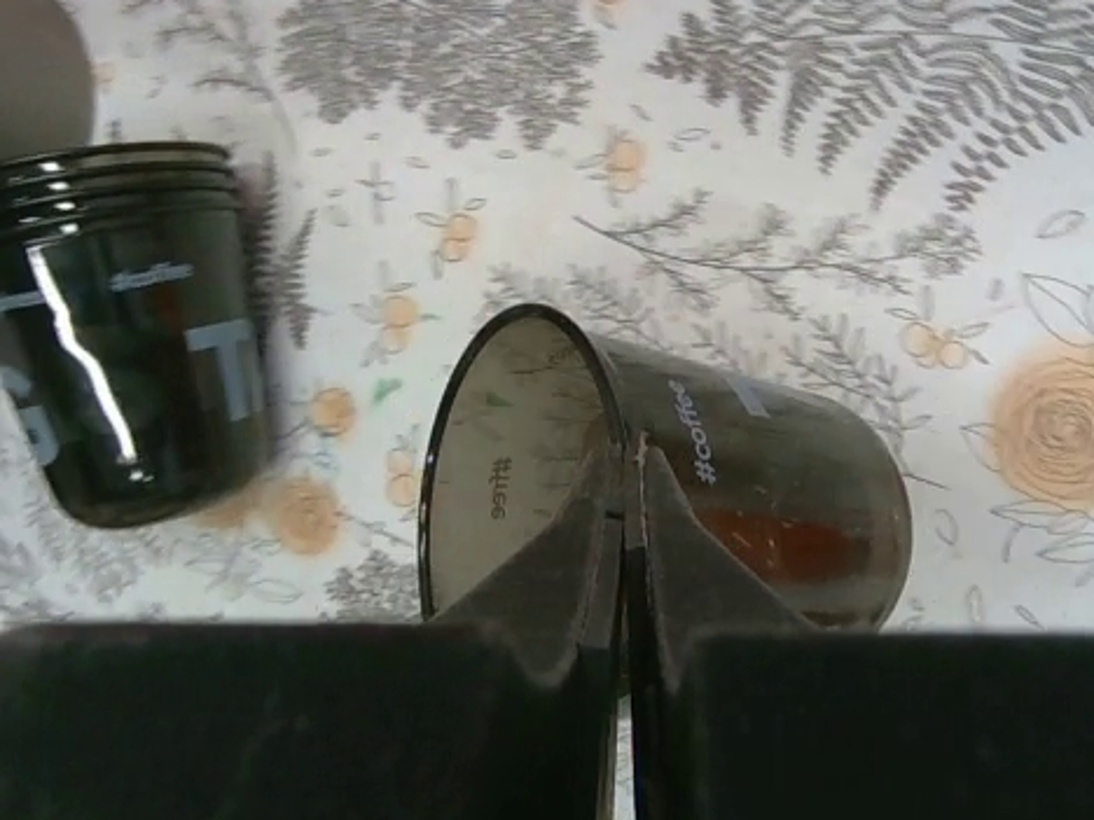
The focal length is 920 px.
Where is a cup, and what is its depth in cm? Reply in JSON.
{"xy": [108, 293], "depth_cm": 27.7}
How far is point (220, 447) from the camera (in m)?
0.30
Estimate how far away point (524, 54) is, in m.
0.30
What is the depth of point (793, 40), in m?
0.27
